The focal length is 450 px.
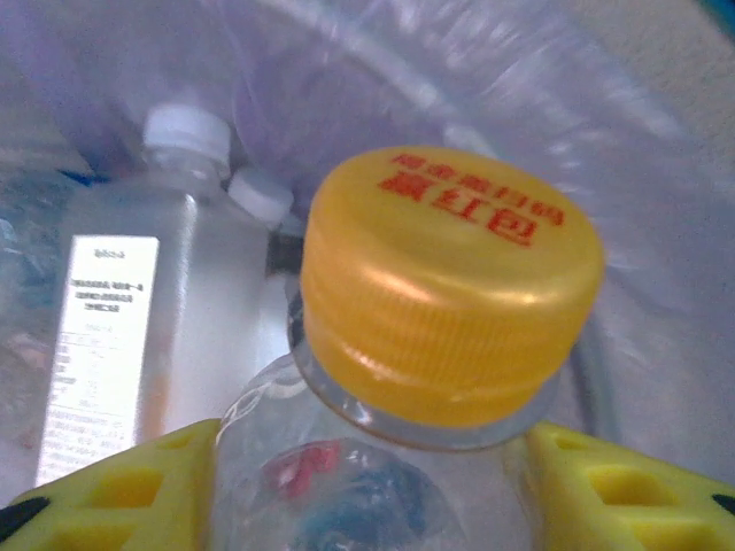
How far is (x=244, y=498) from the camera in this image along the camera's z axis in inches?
2.85

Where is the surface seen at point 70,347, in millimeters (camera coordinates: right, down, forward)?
(-88, 20, 132)

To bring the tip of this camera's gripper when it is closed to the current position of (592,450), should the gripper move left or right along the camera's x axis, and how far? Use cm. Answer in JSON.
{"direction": "right", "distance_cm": 3.7}

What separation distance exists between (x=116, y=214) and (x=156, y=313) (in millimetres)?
34

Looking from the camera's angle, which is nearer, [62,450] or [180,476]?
[180,476]

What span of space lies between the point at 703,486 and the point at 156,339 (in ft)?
0.439

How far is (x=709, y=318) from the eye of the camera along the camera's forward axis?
1.104 feet

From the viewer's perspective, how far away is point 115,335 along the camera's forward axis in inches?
5.23

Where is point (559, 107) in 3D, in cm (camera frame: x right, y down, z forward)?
(16.5, -15.0, 38.7)

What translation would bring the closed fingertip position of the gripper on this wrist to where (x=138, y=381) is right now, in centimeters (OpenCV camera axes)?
(-7.0, -0.4, 4.0)

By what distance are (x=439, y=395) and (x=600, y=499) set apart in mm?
26

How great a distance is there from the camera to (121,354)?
0.435 ft

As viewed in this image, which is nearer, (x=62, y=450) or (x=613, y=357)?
(x=62, y=450)

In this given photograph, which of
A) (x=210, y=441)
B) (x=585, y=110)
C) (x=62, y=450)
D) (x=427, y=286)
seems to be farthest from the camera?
(x=585, y=110)

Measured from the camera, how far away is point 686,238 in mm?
417

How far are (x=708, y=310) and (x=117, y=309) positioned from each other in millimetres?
399

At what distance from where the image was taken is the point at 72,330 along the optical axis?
0.132m

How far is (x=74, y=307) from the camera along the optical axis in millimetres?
132

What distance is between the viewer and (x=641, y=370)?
1.254 feet

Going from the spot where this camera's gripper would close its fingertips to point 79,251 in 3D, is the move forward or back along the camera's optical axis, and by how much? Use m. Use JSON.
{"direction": "forward", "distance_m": 0.040}

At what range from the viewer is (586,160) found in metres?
0.396

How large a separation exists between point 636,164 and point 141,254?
1.396 feet

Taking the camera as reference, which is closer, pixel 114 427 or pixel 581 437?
pixel 581 437

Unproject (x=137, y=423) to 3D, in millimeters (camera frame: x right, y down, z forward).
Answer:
(-70, 43, 134)

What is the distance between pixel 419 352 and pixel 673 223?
45.2 centimetres

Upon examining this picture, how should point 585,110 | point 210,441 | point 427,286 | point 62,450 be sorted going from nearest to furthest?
point 427,286, point 210,441, point 62,450, point 585,110

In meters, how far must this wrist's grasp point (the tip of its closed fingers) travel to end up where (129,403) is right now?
0.083
